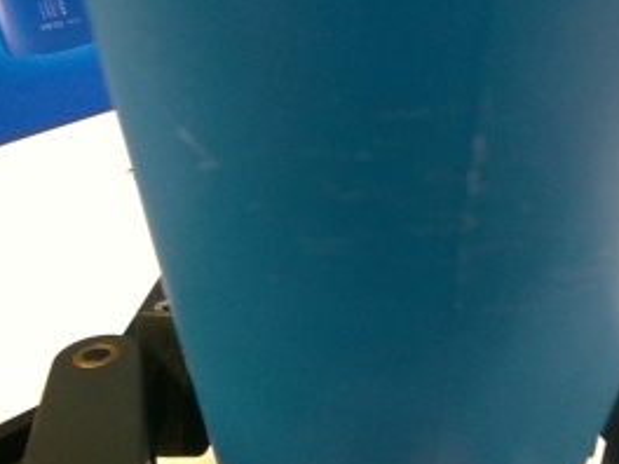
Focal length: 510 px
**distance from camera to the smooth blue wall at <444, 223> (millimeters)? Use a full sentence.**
The smooth blue wall at <444, 223> sits 39 mm from the camera.

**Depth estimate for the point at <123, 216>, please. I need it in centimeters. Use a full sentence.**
In camera coordinates, the point at <123, 216> has a depth of 24.0 cm.

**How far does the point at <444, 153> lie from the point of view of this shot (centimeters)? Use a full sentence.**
Relative to the camera, the point at <444, 153> sits at a depth of 3.6 cm.

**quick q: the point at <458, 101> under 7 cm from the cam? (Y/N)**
Y

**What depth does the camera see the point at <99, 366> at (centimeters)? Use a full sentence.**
The distance from the camera to the point at <99, 366> is 7.2 cm.

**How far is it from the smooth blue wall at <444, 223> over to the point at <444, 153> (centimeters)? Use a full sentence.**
The vector from the smooth blue wall at <444, 223> to the point at <444, 153> has a length of 0.6 cm.

